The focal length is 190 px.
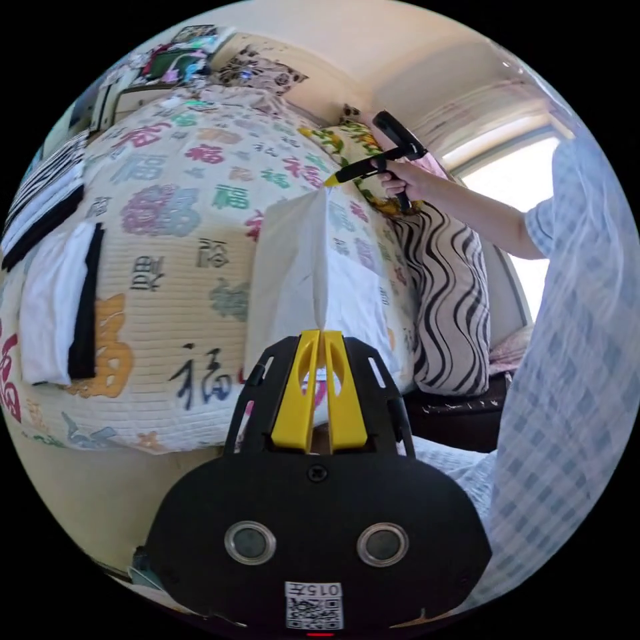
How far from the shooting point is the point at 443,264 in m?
0.78

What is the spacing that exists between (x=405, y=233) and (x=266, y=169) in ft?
3.19

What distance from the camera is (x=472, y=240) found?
788 millimetres

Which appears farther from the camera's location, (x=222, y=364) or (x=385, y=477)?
(x=222, y=364)

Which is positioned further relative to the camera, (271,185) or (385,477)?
(271,185)

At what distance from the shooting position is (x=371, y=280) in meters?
0.72

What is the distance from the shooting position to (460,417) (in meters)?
0.58

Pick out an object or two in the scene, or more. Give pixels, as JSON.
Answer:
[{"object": "outstretched bare forearm", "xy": [480, 217]}]

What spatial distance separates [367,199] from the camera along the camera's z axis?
3.440 ft

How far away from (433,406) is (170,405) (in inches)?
35.96

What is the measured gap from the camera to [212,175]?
40.2 cm

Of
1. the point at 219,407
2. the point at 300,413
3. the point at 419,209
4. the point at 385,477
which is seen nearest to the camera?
the point at 385,477

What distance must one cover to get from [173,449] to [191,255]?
40.1 centimetres

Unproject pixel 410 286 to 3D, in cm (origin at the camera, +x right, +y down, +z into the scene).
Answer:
(52.9, -24.7, 104.6)

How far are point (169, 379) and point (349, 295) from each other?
1.767ft

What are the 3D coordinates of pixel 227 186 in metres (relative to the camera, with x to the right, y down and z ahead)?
(-0.288, -0.426, 0.428)

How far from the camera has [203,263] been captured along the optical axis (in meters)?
0.35

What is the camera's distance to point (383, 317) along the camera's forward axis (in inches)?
27.35
